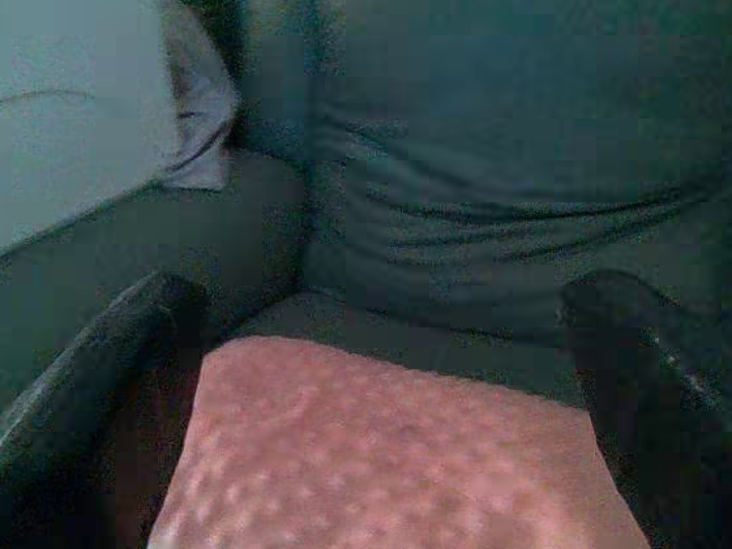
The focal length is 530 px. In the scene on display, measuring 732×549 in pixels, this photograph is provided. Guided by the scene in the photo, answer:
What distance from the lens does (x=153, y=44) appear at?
574 mm

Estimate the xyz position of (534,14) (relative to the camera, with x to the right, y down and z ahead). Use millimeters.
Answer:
(161, -249, 503)

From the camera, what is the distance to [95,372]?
0.211ft

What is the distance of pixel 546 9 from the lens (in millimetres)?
499

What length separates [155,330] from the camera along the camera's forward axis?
0.242 feet

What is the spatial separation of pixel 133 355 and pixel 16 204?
503 millimetres

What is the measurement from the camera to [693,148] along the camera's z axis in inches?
20.38

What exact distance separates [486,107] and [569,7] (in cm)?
11.6

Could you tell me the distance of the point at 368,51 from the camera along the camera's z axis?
587 millimetres

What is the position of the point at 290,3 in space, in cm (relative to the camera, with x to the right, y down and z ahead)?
(-9.8, -35.0, 66.7)

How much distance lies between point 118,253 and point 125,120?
0.526 ft

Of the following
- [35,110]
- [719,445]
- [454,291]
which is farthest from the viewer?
[454,291]

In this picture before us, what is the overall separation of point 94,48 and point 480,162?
41.0 centimetres

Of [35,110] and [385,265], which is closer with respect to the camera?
[35,110]

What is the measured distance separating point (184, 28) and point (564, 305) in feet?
2.253

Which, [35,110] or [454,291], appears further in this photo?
[454,291]

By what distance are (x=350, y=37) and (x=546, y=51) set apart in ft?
0.716

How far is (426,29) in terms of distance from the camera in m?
0.546

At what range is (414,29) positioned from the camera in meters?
0.552

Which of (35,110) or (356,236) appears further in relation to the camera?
(356,236)

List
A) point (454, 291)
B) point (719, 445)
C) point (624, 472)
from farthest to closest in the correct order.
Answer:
point (454, 291), point (624, 472), point (719, 445)

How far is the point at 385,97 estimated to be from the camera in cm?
59.5

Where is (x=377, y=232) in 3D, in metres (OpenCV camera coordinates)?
(0.014, -0.050, 0.635)
